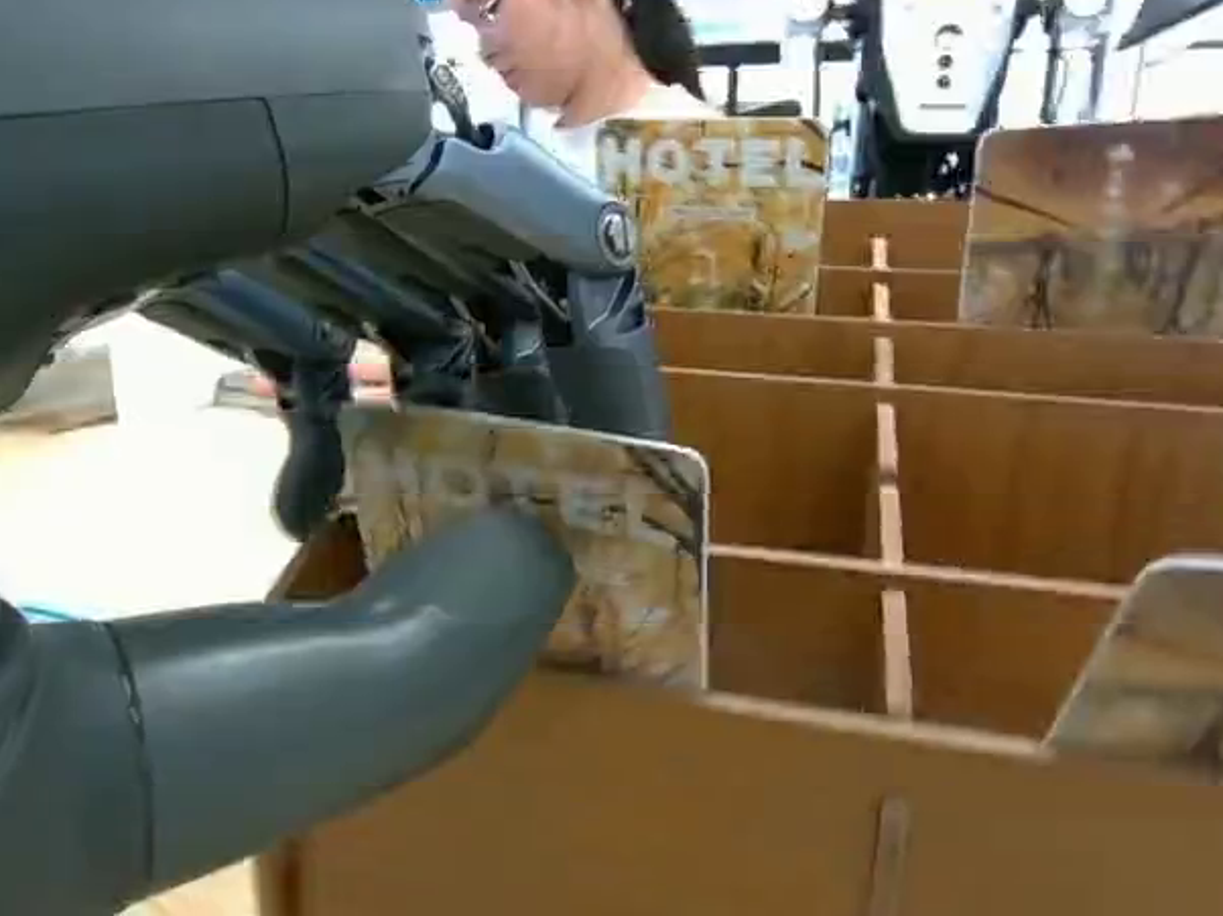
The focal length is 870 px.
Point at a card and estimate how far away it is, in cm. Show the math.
Pixel: (716, 179)
Endpoints: (712, 118), (712, 307)
Size in pixels = 307 - 118 = 189 px
True size ≈ 4.2 cm
Depth = focal length × true size / size in pixels = 870 × 4.2 / 189 = 19.3 cm
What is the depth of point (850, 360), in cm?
18.7
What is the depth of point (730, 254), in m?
0.195
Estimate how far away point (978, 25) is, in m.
1.847
